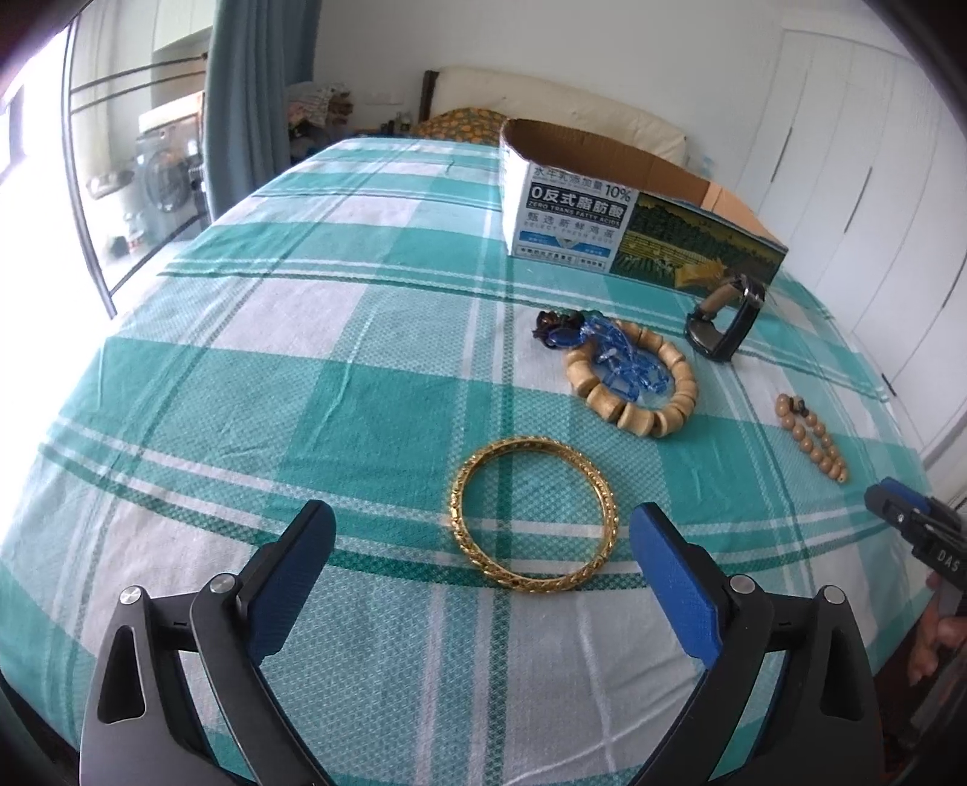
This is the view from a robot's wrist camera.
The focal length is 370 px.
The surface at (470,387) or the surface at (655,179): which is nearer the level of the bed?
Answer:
the surface at (470,387)
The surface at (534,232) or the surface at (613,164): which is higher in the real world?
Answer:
the surface at (613,164)
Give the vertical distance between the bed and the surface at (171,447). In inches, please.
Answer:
0.0 inches
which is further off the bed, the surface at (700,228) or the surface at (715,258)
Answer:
the surface at (700,228)
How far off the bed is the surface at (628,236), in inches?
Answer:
1.5 inches
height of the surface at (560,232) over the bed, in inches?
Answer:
1.1 inches
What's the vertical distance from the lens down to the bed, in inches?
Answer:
5.2 inches
